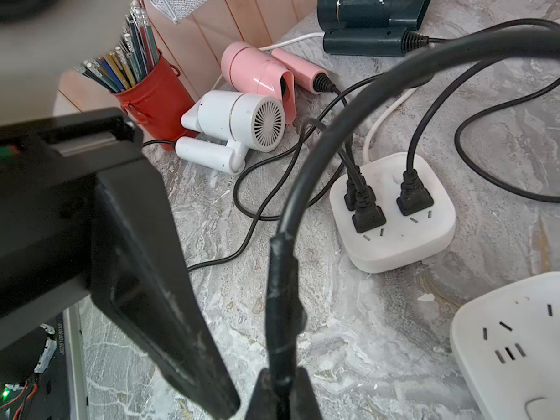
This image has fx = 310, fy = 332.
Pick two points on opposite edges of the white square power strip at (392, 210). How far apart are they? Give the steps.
Real size ≈ 9.9 cm
Edge pixels: (374, 161), (412, 262)
Size in pixels = √((412 - 374)² + (262 - 161)²) = 108 px
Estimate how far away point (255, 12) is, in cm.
58.6
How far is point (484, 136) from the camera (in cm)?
30.9
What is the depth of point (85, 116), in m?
0.094
